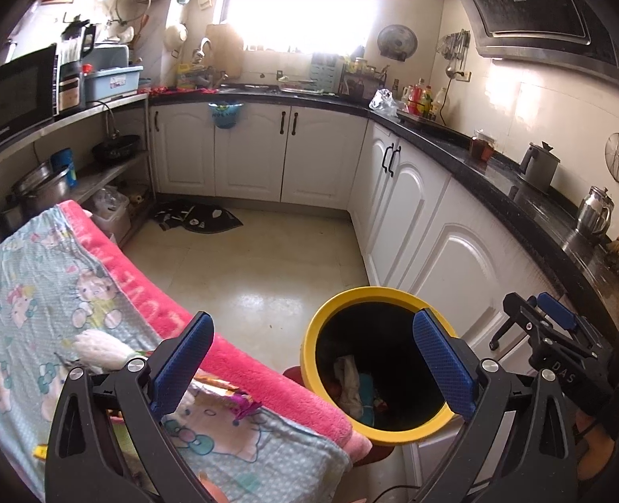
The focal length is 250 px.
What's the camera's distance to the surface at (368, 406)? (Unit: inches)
It's roughly 17.0 inches from the lens.

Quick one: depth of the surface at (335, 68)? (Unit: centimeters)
Roughly 137.2 centimeters.

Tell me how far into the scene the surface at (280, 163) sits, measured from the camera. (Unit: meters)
1.315 meters, roughly.

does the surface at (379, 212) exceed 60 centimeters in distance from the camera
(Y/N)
Y.

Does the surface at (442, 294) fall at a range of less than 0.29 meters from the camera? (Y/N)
N.

